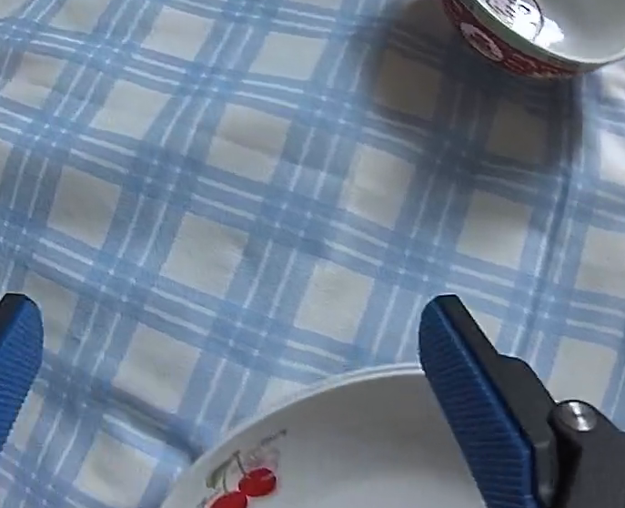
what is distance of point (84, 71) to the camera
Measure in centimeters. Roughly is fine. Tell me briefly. Around 24 centimetres.
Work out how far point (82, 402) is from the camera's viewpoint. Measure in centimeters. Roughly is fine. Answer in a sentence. It's about 22 centimetres away.
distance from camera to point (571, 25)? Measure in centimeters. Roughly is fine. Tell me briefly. Looks like 25 centimetres.
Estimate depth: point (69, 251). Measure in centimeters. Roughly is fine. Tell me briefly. Looks like 23 centimetres.
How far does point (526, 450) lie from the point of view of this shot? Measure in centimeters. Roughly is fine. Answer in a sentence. It's 7 centimetres away.
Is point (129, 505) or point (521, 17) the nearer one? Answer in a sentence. Point (129, 505) is in front.
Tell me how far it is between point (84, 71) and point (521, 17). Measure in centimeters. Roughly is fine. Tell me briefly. About 22 centimetres, straight-line.
